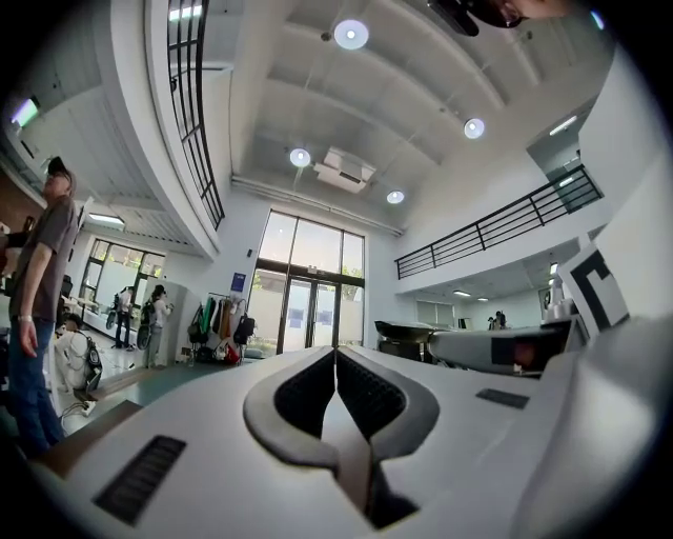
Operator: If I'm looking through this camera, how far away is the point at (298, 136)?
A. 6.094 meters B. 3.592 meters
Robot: B.
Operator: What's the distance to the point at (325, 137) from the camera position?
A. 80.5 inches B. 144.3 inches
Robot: B.
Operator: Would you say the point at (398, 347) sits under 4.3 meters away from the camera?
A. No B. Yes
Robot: B.
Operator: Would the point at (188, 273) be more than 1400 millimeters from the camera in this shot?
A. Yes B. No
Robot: A.
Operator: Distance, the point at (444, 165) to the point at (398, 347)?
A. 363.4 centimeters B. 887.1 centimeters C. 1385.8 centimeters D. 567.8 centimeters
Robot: D.
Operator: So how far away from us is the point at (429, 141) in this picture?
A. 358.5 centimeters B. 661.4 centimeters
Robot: A.
